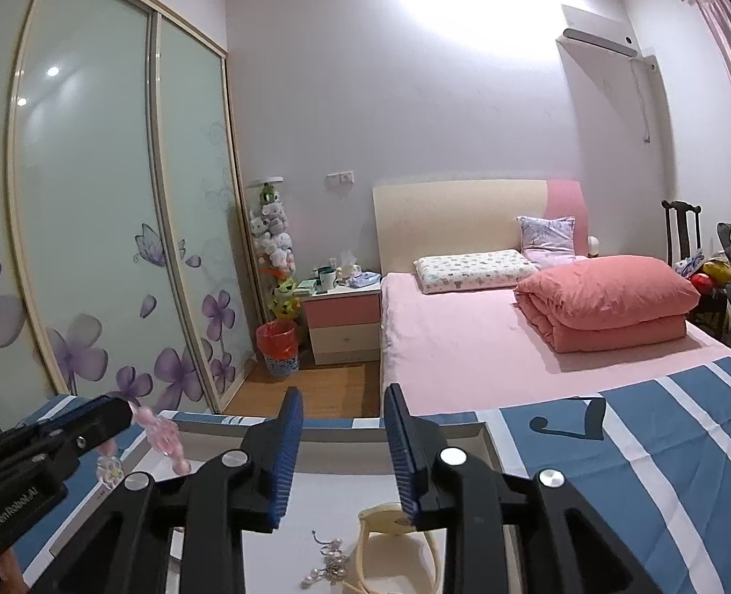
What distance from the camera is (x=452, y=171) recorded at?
6.554ft

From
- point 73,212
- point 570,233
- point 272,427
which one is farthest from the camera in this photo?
point 570,233

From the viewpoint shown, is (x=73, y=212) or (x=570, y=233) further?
(x=570, y=233)

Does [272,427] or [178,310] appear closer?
[272,427]

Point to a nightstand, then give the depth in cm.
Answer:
(342,323), 193.5 cm

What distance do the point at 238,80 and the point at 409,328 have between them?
2.07 meters

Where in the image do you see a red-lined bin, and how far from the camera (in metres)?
(280, 347), 1.877 metres

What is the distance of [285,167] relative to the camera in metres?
2.06

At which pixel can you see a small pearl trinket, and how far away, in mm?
(328, 559), 173 mm

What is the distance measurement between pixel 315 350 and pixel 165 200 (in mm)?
1224

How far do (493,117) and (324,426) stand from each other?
2256 millimetres

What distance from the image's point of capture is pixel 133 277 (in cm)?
109.1

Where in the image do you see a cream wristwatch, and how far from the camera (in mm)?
[388,522], 178 mm

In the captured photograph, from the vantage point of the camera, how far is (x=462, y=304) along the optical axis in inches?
59.12

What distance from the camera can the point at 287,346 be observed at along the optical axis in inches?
74.57

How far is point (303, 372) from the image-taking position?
196.3 cm

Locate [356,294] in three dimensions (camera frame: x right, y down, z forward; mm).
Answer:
(-48, -14, 1876)

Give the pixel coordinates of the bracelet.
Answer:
(162, 433)

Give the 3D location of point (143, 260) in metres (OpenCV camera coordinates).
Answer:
(-0.925, -0.165, 1.158)

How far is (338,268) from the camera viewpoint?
6.953 ft

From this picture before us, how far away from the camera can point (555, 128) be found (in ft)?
6.04

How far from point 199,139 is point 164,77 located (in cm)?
46.7
